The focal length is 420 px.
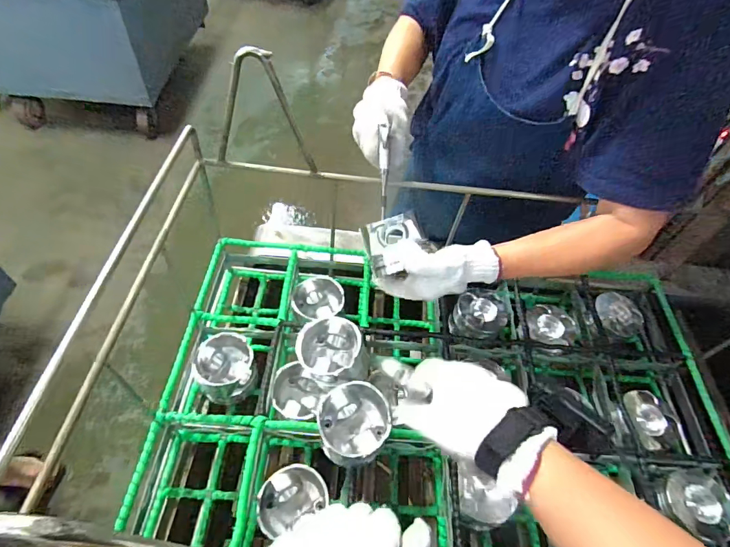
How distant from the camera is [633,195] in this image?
0.538m

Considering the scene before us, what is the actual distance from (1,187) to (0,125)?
0.309 metres

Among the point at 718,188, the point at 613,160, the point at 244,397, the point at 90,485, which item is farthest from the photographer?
the point at 90,485

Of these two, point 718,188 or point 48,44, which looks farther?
point 48,44

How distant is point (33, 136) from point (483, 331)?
241.3 centimetres

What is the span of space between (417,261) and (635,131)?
0.305 m

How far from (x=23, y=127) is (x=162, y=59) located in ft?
2.516

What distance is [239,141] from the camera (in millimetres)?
2141

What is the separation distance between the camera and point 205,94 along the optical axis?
2272 millimetres

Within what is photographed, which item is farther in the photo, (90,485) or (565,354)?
(90,485)

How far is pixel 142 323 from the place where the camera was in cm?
143.8

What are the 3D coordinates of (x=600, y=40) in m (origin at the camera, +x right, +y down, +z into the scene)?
(0.277, -0.275, 0.495)

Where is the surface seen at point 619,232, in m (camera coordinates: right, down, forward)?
(0.324, -0.052, 0.534)

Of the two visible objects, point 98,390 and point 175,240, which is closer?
point 98,390

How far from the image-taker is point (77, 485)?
4.009 feet

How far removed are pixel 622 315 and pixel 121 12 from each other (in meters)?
1.982

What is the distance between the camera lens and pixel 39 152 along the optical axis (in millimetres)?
2103

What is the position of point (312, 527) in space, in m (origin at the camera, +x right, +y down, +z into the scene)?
(-0.043, 0.211, 0.349)

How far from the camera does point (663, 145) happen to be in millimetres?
493

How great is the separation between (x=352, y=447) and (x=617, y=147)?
49.5 cm

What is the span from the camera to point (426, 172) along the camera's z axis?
2.581 feet

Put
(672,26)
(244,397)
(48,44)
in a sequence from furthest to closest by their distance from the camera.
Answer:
1. (48,44)
2. (244,397)
3. (672,26)

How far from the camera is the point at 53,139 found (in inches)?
82.06
